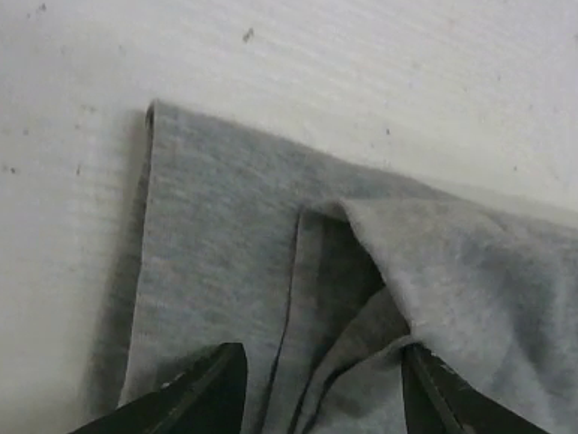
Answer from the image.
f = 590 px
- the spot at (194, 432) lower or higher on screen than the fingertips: Lower.
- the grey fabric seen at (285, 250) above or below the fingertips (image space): Above.
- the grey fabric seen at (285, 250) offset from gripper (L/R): Left 1.0cm.
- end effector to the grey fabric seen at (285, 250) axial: 3.2cm.
